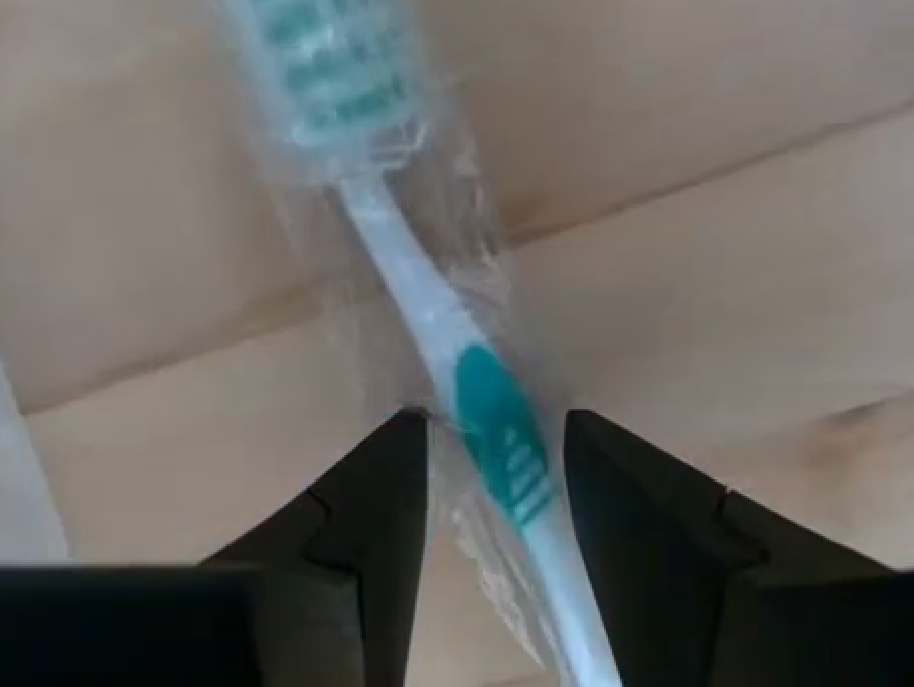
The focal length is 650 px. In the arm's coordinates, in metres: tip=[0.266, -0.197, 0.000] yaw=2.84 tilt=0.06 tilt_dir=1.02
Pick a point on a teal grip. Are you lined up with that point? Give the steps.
Teal grip: at (500, 426)
Going straight down, the gripper lands at: (498, 425)
Gap right in the image ~ 0.000 m
Gap up in the image ~ -0.001 m
Image right, in the arm's axes = (cos(yaw), sin(yaw)) = (cos(2.84), sin(2.84)) = (-0.955, 0.297)
Image up, in the arm's axes = (-sin(yaw), cos(yaw)) = (-0.297, -0.955)
Move = gap right * image right + gap up * image up = 0.000 * (-0.955, 0.297) + (-0.001) * (-0.297, -0.955) = (0.000, 0.001) m
New position = tip + move = (0.266, -0.197) + (0.000, 0.001) = (0.266, -0.196) m
Distance to move = sqrt(0.000**2 + 0.001**2) = 0.001 m
Lined up (within 0.02 m)? 0.001 < 0.02, so yes
